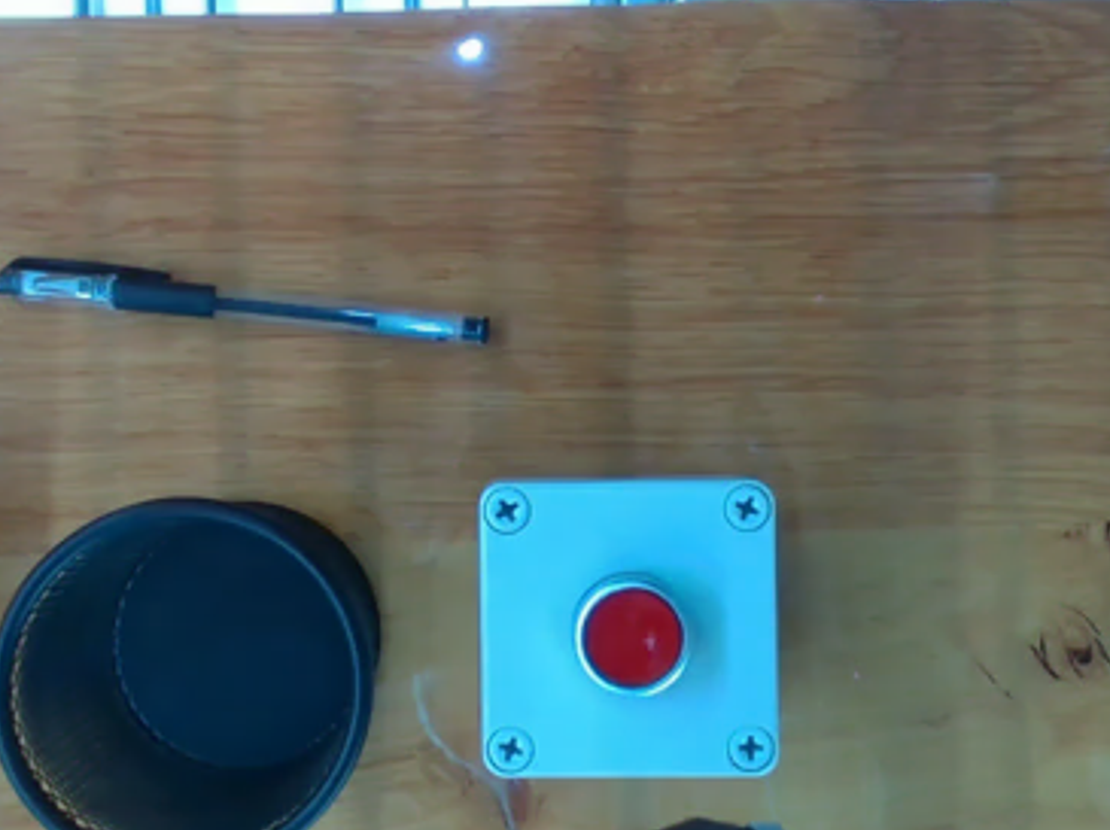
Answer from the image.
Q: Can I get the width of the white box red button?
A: 7.3 cm
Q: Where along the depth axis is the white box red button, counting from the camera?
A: The camera is 32.9 cm from the white box red button.
